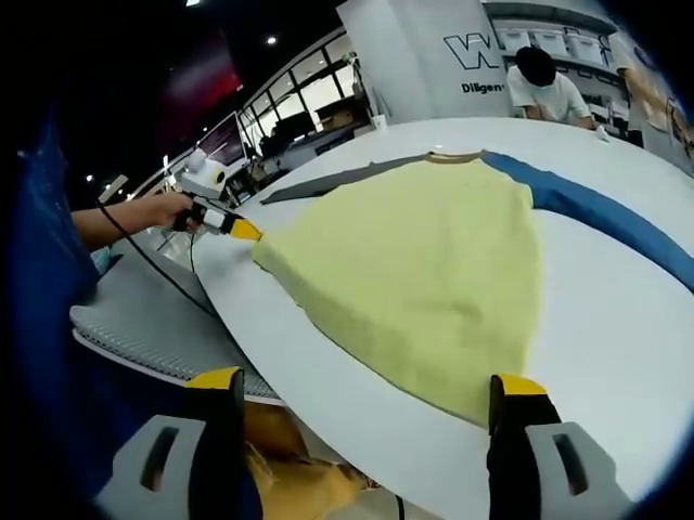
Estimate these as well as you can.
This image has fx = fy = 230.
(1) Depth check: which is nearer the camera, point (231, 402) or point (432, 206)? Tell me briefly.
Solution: Point (231, 402), it seems.
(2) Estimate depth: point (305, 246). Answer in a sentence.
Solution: I'd say 30.2 centimeters.
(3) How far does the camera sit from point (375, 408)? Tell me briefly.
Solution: 12.3 centimeters from the camera.
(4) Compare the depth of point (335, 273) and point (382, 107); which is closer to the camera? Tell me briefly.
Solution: Point (335, 273), it seems.
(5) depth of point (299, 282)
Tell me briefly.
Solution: Around 24.4 centimeters.
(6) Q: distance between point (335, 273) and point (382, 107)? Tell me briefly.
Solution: Around 278.5 centimeters, point to point.
